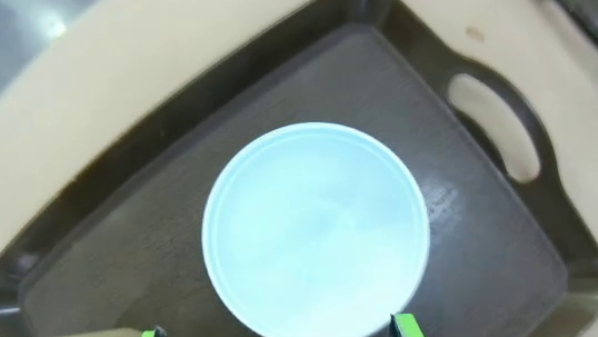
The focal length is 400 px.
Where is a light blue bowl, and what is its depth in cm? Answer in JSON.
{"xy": [316, 222], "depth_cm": 20.1}
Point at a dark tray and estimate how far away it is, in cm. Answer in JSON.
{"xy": [109, 258], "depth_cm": 25.8}
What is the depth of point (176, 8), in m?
0.290
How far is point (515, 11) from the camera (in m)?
0.272
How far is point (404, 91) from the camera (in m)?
0.262
